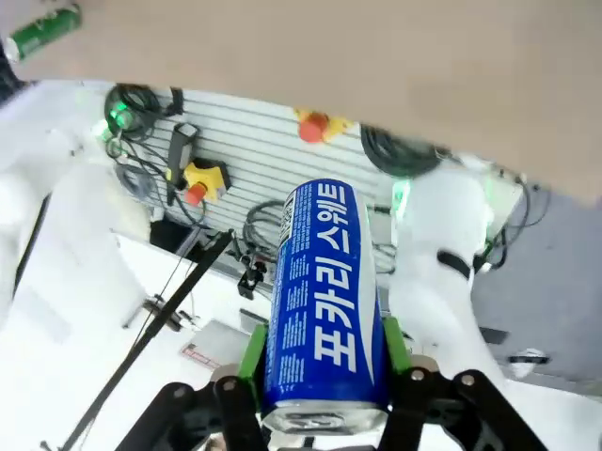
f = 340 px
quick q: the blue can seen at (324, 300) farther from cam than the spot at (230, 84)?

nope

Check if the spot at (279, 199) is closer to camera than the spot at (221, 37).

nope

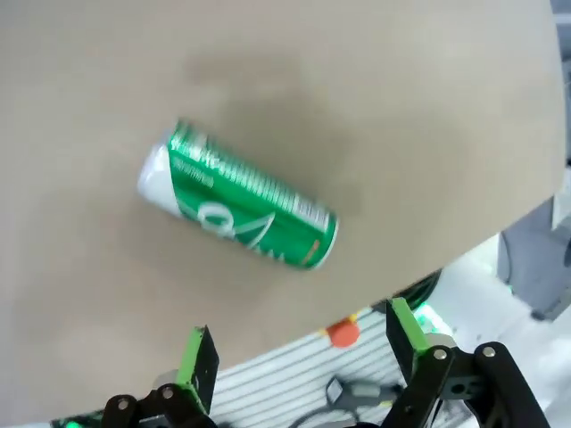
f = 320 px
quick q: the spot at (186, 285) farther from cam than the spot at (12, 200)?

yep

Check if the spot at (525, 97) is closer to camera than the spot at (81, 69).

nope

